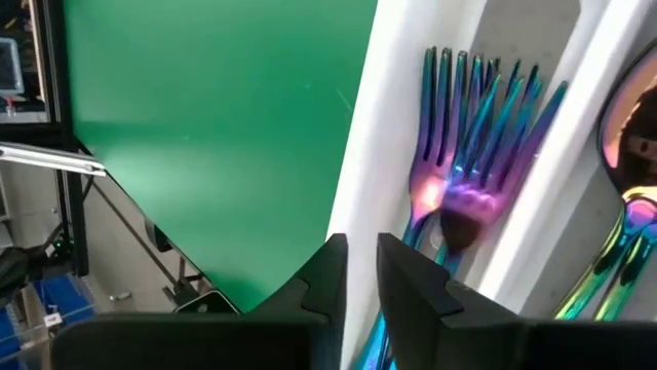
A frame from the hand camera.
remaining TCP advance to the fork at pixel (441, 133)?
approx. 3.3 cm
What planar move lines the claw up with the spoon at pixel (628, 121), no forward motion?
right by 7.8 cm and up by 4.0 cm
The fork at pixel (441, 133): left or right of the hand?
right
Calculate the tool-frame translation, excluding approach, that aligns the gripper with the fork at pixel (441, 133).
right by 3.3 cm and up by 3.0 cm
